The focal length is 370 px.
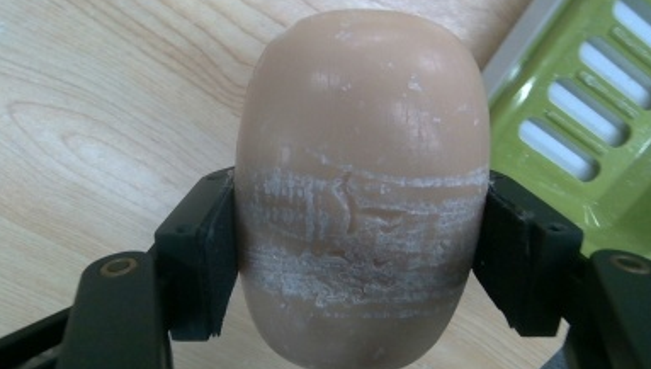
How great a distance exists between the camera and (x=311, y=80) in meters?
0.065

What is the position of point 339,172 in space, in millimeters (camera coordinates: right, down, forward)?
(2, -2, 67)

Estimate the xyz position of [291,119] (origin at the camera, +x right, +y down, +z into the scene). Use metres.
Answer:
(-0.006, -0.012, 0.066)

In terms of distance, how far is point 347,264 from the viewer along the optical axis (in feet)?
0.239

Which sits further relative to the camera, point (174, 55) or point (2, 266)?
point (2, 266)

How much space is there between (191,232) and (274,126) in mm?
24

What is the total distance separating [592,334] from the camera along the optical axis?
6.4 centimetres

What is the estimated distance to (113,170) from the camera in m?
0.152

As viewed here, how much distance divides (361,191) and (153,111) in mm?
111

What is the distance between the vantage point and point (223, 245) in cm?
7.7

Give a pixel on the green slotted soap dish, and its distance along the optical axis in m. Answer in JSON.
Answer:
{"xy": [617, 123], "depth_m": 0.146}

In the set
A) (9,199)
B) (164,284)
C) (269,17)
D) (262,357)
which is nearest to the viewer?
(164,284)

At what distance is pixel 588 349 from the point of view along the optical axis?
0.064 meters

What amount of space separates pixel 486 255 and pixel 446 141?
0.034 metres

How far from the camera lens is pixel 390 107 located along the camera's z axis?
6.4cm

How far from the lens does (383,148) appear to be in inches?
2.57

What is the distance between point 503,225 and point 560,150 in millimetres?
95

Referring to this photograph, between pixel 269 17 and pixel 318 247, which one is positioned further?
pixel 269 17
